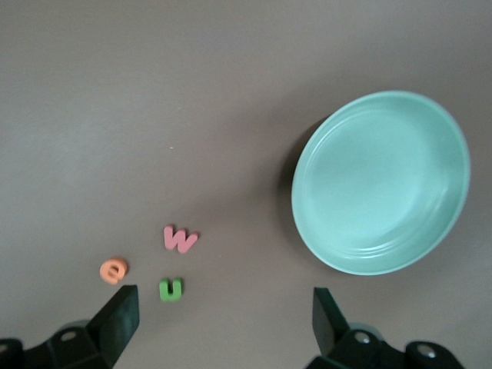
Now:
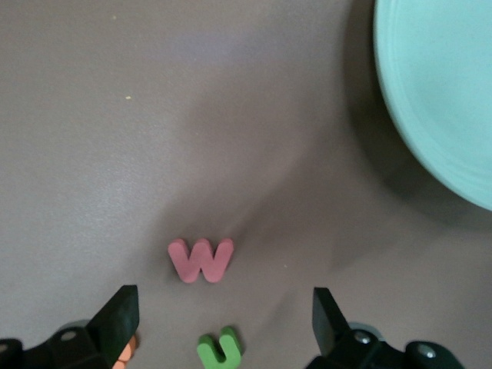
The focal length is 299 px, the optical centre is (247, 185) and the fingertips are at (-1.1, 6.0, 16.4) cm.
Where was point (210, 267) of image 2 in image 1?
[182, 245]
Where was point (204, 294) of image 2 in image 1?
[173, 257]
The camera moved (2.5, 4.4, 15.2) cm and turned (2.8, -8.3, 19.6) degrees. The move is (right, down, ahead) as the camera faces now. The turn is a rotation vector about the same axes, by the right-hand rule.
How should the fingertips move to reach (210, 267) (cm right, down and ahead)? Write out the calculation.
In image 1: (182, 245)
Lens distortion: small
Corrected for the turn = (182, 245) rotated by (-2.8, 8.3, -19.6) degrees = (251, 270)
Parallax in x = 251 - 210 = 41 px
Pixels from centre = 251 - 247 = 4 px
Depth = (focal length · move right - pixels from centre · move ahead) / parallax = (299 · 2.5 - 4 · 15.2) / 41 = (747.5 - 60.8) / 41 = 686.7 / 41 = 16.7 cm
Right of the camera = (x - centre x) · depth / focal length = (210 - 247) · 16.7 / 299 = -2.1 cm
Down from the camera = (y - centre y) · depth / focal length = (267 - 185) · 16.7 / 299 = 4.6 cm
Offset = (right, down, depth) - fingertips = (-2.1, 4.6, 16.7) - (-1.1, 6.0, 16.4) = (-1.0, -1.4, 0.3) cm
Between the fingers? maybe
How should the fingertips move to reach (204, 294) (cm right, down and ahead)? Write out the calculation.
In image 1: (173, 257)
Lens distortion: small
Corrected for the turn = (173, 257) rotated by (-2.8, 8.3, -19.6) degrees = (247, 284)
Parallax in x = 247 - 204 = 43 px
Pixels from centre = 247 - 247 = 0 px
Depth = (focal length · move right - pixels from centre · move ahead) / parallax = (299 · 2.5 - 0 · 15.2) / 43 = (747.5 - 0) / 43 = 747.5 / 43 = 17.4 cm
Right of the camera = (x - centre x) · depth / focal length = (204 - 247) · 17.4 / 299 = -2.5 cm
Down from the camera = (y - centre y) · depth / focal length = (294 - 185) · 17.4 / 299 = 6.3 cm
Offset = (right, down, depth) - fingertips = (-2.5, 6.3, 17.4) - (-1.1, 6.0, 16.4) = (-1.4, 0.3, 1.0) cm
Between the fingers? maybe
